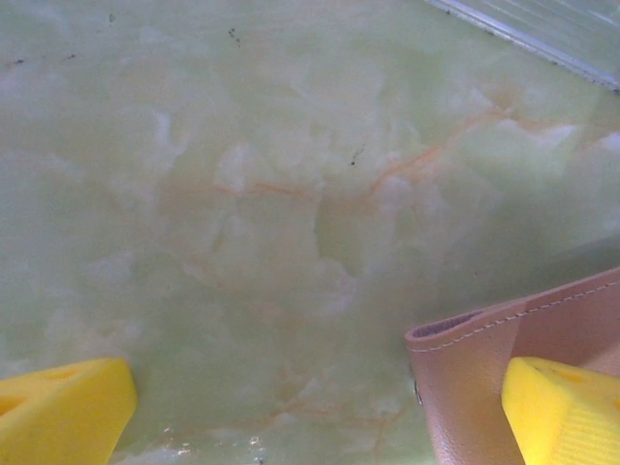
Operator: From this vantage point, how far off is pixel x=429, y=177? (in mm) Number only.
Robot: 99
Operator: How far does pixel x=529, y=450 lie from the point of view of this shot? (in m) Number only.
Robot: 0.08
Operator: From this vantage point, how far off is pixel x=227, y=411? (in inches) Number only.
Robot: 4
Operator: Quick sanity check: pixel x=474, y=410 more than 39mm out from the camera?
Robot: Yes
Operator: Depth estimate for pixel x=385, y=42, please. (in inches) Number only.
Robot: 4
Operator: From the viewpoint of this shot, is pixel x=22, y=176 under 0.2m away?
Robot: Yes
